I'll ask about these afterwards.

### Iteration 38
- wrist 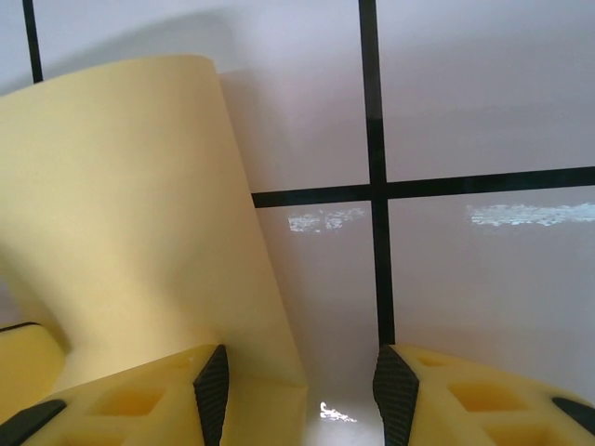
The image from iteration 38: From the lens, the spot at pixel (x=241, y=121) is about 0.096 m away.

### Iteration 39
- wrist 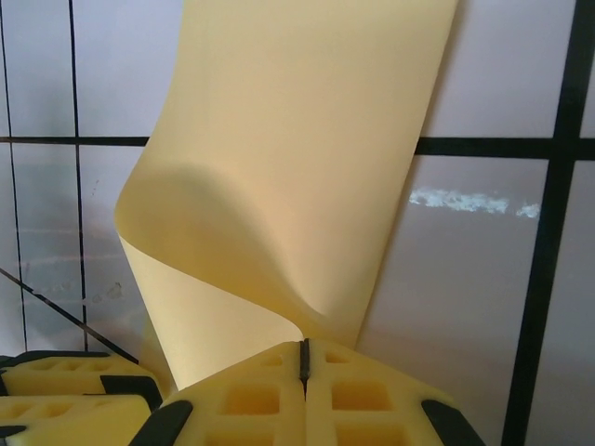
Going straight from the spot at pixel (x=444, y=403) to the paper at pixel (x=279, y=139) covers 0.071 m.

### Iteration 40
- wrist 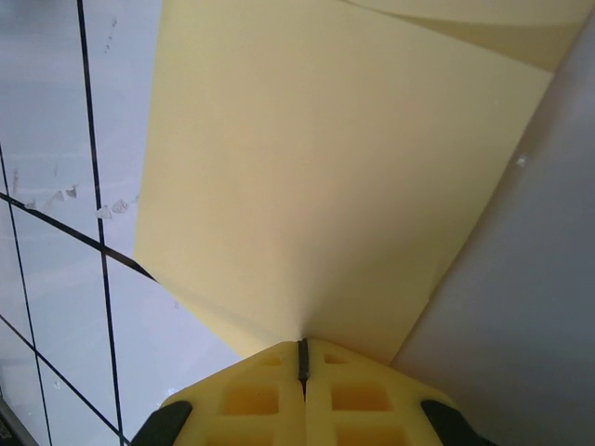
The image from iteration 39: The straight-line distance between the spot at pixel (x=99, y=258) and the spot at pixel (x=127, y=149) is 0.061 m.
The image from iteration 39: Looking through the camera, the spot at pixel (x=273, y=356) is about 0.083 m away.
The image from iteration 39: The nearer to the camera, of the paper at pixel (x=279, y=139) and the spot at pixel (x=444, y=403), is the spot at pixel (x=444, y=403).
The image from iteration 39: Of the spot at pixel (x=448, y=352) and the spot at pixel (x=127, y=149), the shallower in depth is the spot at pixel (x=448, y=352).
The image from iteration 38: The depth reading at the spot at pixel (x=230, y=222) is 0.094 m.
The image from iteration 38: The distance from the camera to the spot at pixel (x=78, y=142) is 0.085 m.
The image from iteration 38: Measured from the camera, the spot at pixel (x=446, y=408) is 0.060 m away.
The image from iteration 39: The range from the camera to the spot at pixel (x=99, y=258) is 0.180 m.
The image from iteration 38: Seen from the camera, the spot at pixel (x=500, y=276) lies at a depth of 0.083 m.
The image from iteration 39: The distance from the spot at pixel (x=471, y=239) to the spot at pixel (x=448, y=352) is 0.026 m.
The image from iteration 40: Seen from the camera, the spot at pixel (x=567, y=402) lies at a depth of 0.062 m.
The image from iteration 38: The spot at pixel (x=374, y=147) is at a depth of 0.087 m.
